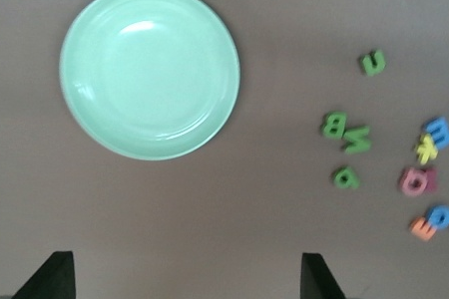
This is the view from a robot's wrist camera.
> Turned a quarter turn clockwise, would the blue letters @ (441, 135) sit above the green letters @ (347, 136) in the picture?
No.
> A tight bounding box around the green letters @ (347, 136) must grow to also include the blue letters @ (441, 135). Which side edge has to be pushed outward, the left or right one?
Right.
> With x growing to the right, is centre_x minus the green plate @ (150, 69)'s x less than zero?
No.
